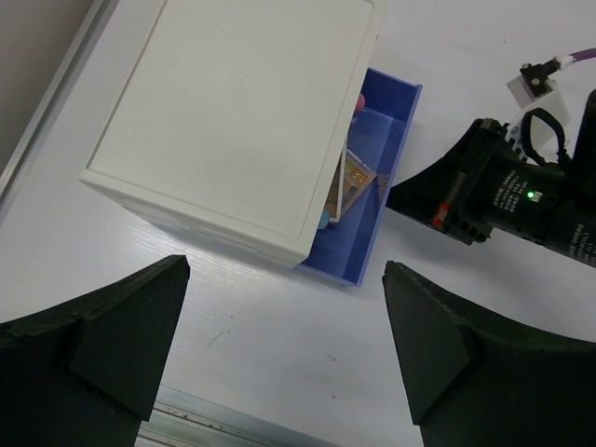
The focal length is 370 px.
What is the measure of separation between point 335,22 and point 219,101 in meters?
0.12

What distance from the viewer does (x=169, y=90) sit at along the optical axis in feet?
0.88

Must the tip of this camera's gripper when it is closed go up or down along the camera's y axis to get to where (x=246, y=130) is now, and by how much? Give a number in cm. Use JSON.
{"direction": "up", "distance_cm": 8.7}

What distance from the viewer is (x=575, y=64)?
0.50 meters

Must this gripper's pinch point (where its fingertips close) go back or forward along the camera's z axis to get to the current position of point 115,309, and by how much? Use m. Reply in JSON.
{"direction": "back", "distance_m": 0.056}

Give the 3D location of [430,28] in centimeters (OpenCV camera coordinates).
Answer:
(17.9, -26.8, 48.9)

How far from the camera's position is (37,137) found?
0.43 m

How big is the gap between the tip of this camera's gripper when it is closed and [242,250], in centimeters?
22.9

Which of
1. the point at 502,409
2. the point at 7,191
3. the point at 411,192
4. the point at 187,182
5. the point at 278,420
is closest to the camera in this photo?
the point at 502,409

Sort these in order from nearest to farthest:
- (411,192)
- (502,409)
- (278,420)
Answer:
1. (502,409)
2. (411,192)
3. (278,420)

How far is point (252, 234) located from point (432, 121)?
322 millimetres

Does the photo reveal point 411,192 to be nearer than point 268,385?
Yes

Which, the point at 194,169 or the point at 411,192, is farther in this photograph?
the point at 411,192

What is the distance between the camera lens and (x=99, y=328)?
0.280ft

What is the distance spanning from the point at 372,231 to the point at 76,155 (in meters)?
0.34

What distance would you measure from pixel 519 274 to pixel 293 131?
0.34 m

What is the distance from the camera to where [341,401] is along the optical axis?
1.285 feet

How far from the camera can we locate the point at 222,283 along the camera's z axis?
0.40 metres

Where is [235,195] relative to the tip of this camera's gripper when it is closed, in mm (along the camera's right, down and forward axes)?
(-38, -39, 110)

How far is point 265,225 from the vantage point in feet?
0.84

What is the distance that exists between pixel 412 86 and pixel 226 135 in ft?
0.77

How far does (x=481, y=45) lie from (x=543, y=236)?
0.35 metres

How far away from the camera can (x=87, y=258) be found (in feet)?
1.30

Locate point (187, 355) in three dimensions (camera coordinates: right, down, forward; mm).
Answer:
(-117, 136, 387)

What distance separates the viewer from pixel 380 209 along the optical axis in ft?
1.20

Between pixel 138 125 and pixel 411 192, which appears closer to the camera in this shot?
pixel 138 125

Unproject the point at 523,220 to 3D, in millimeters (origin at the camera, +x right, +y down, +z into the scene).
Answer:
(166, -5, 266)
